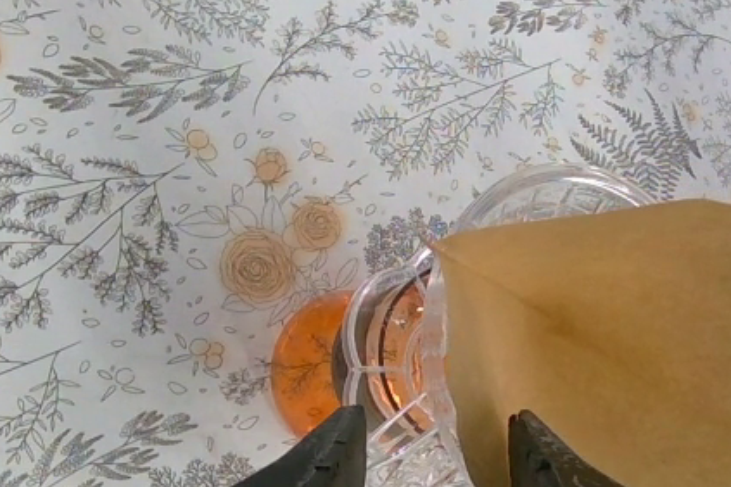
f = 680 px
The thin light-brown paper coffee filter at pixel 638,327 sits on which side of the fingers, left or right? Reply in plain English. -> Relative to the end effector, the thin light-brown paper coffee filter at pixel 638,327 falls on the right.
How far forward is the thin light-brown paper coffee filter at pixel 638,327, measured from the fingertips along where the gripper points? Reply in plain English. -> The remaining forward travel before the fingers are even with the thin light-brown paper coffee filter at pixel 638,327 is 25 mm.
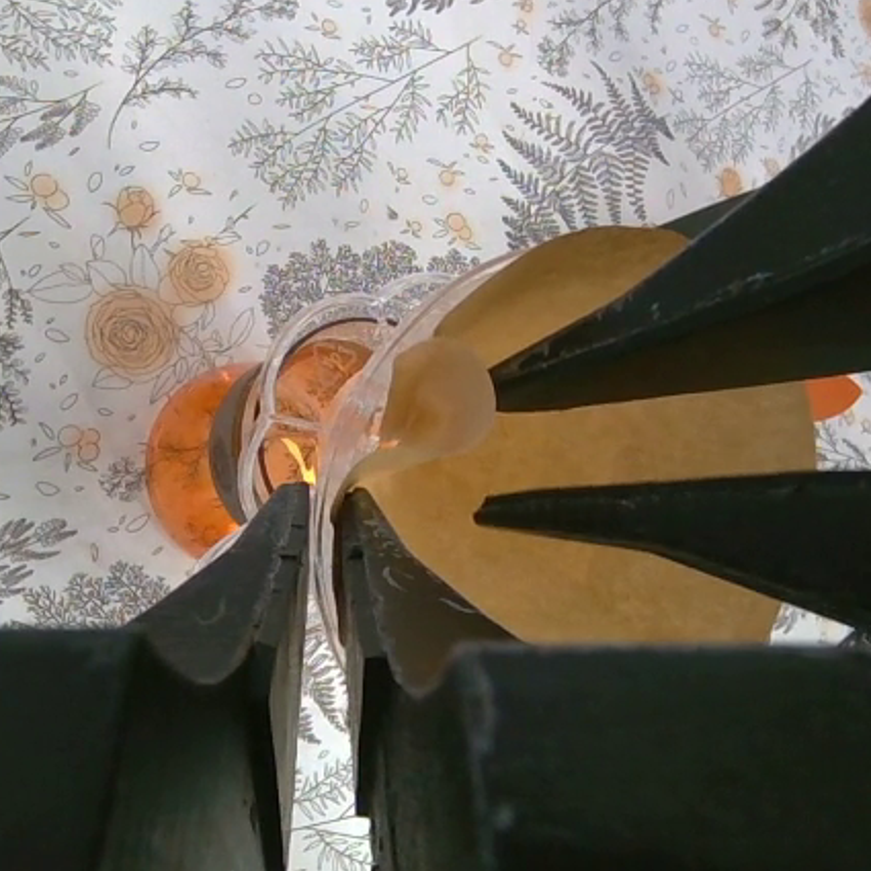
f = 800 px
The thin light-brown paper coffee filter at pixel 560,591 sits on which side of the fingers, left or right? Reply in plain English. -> Relative to the end effector, the thin light-brown paper coffee filter at pixel 560,591 falls on the right.
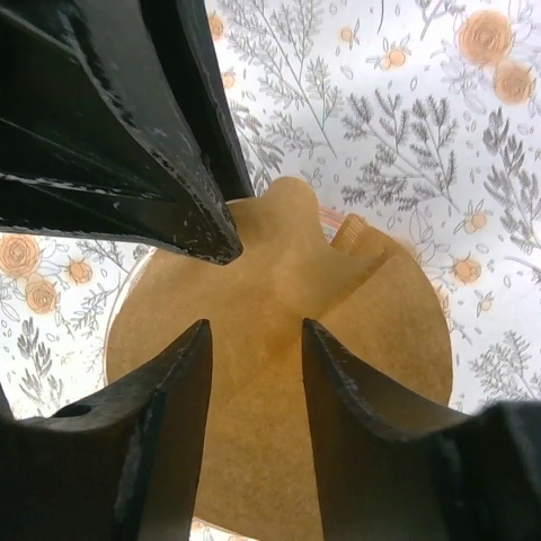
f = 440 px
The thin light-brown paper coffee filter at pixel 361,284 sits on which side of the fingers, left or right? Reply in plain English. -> Relative to the end effector, the thin light-brown paper coffee filter at pixel 361,284 falls on the right.
